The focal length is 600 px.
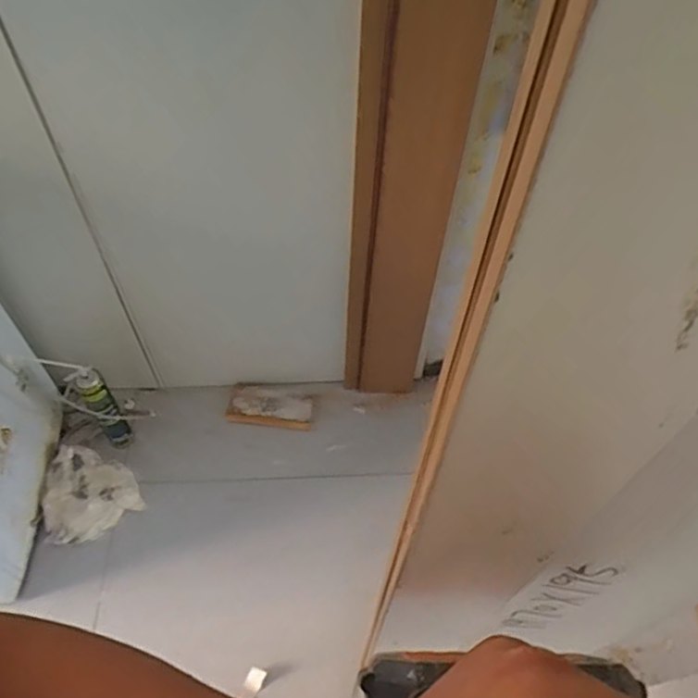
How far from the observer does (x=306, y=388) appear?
178.4 cm

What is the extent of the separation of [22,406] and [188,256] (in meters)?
0.531

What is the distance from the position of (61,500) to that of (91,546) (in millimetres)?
139

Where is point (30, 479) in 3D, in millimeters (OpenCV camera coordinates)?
(-777, 319, 1466)

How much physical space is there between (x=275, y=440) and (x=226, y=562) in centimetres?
36.1

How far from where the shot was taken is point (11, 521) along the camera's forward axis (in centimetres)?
138.2

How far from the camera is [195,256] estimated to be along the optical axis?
58.59 inches

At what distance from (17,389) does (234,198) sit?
68.4 cm

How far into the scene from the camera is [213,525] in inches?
60.78

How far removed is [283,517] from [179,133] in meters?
0.946

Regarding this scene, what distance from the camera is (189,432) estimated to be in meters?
1.701

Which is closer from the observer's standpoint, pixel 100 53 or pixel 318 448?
pixel 100 53

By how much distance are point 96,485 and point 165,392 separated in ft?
1.135

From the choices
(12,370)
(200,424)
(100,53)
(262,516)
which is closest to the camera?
(100,53)

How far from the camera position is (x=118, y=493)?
1561 millimetres

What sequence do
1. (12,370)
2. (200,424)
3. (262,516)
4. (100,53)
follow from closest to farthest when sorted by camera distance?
1. (100,53)
2. (12,370)
3. (262,516)
4. (200,424)

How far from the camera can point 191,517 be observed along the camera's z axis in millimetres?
1562

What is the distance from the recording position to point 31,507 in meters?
1.456

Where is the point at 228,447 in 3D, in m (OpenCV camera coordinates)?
(-0.337, 0.275, 1.679)

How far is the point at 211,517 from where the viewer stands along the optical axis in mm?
1560

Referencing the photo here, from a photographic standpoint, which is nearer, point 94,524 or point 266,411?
point 94,524

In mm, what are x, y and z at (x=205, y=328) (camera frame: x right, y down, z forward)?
(-422, -61, 1776)

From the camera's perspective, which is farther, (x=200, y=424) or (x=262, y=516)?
(x=200, y=424)
